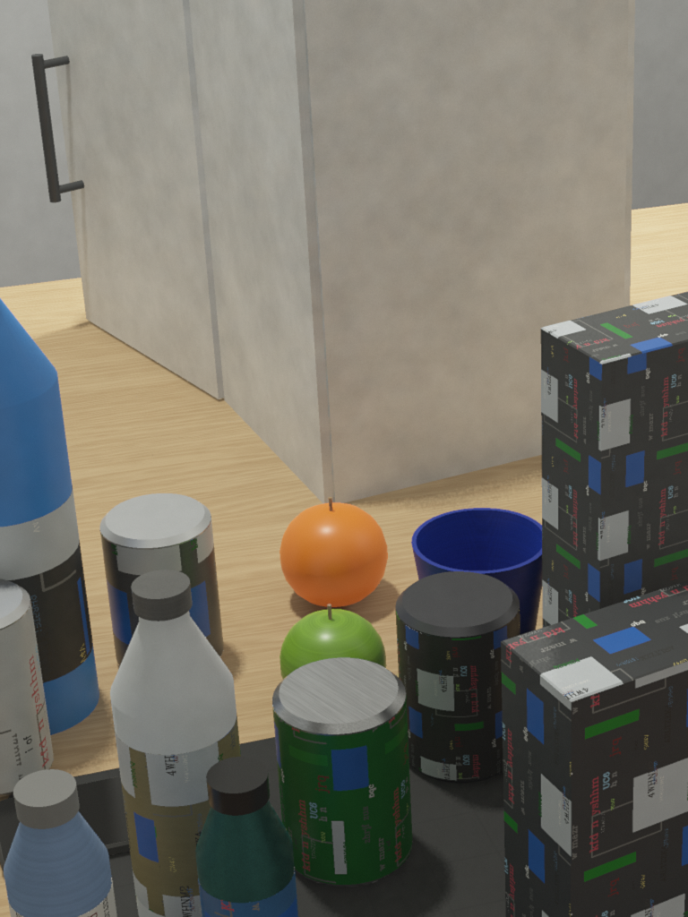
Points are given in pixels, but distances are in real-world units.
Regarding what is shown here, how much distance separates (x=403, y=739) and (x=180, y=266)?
727 mm

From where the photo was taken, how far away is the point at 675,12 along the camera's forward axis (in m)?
3.928

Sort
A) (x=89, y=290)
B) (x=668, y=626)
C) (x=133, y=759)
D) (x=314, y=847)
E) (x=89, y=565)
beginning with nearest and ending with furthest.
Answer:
1. (x=668, y=626)
2. (x=133, y=759)
3. (x=314, y=847)
4. (x=89, y=565)
5. (x=89, y=290)

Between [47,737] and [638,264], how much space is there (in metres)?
0.990

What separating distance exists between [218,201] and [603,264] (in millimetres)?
327

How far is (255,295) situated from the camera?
4.938 ft

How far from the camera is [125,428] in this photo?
161.1cm

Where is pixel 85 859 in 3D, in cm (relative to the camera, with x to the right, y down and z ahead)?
(-12.4, 19.3, 88.5)

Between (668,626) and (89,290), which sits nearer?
(668,626)

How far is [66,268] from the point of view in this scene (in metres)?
3.523

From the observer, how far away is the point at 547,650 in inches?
33.56

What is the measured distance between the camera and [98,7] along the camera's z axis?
5.327 feet

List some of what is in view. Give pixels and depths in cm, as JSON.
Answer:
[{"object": "can", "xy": [344, 770], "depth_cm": 99.2}]

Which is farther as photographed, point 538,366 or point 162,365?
point 162,365

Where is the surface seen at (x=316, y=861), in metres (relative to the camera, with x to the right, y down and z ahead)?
(-0.015, 0.225, 1.024)

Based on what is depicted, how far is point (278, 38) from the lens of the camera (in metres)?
1.327

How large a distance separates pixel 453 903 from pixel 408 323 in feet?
1.759

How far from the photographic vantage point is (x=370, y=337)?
141.2 cm
